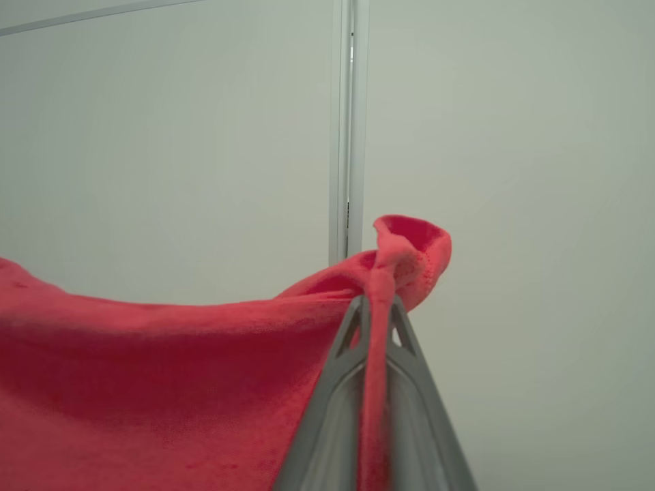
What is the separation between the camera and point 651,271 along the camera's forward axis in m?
0.516

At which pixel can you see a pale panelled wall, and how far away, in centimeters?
(582, 204), 55.8 centimeters

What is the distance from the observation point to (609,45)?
54.7 cm

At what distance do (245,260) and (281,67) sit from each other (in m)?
0.422

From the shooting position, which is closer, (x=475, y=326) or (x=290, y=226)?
(x=475, y=326)

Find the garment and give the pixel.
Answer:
(138, 381)

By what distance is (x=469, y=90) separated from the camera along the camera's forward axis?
62.8cm

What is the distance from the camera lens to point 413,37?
2.178 ft

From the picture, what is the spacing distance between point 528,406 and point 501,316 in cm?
18.4

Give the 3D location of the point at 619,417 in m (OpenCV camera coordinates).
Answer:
(0.535, 0.316, 0.525)

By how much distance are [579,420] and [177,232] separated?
0.945 metres

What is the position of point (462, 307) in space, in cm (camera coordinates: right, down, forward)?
(26.4, 12.0, 62.7)

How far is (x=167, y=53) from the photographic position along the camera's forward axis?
2.809ft

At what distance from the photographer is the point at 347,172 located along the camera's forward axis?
709mm

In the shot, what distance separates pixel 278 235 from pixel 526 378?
1.916ft

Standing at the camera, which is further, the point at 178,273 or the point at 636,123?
the point at 178,273

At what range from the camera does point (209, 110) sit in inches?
32.17

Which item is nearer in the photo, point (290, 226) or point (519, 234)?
point (519, 234)

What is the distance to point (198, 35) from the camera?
82.8cm
